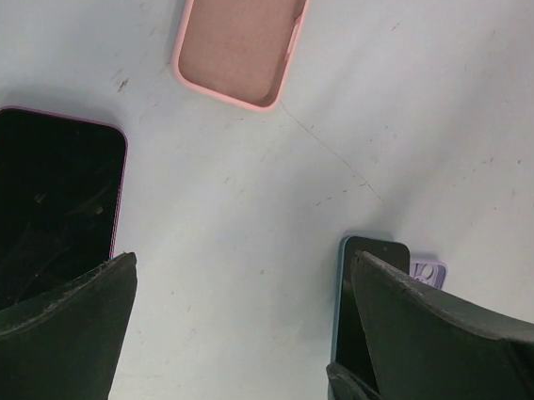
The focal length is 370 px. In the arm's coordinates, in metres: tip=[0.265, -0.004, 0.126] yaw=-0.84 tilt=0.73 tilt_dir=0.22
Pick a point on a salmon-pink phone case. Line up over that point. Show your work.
Salmon-pink phone case: at (239, 33)
Spot straight below the gripper: (177, 199)
Gap right in the image ≈ 0.046 m
Gap up in the image ≈ 0.107 m
Image right, in the arm's axes = (cos(yaw), sin(yaw)) = (cos(-0.84), sin(-0.84)) = (0.667, -0.745)
Image up, in the arm's axes = (-sin(yaw), cos(yaw)) = (0.745, 0.667)
Move = gap right * image right + gap up * image up = 0.046 * (0.667, -0.745) + 0.107 * (0.745, 0.667) = (0.110, 0.037) m
Goal = tip + move = (0.265, -0.004) + (0.110, 0.037) = (0.375, 0.033) m
Distance to move = sqrt(0.110^2 + 0.037^2) = 0.116 m
Lined up before moving (within 0.02 m)? 0.116 >= 0.02, so no
